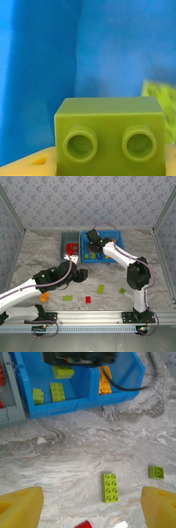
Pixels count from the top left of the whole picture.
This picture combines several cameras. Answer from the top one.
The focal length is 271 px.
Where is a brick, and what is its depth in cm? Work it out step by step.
Pixel: (110, 134)
Edge pixels: (57, 159), (165, 159)
Apparent span = 165 - 57 = 108 px
True span ≈ 3.0 cm
Distance = focal length × true span / apparent span = 271 × 3.0 / 108 = 7.5 cm
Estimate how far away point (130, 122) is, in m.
0.073
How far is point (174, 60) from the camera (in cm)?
22.5
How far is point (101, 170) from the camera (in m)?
0.074
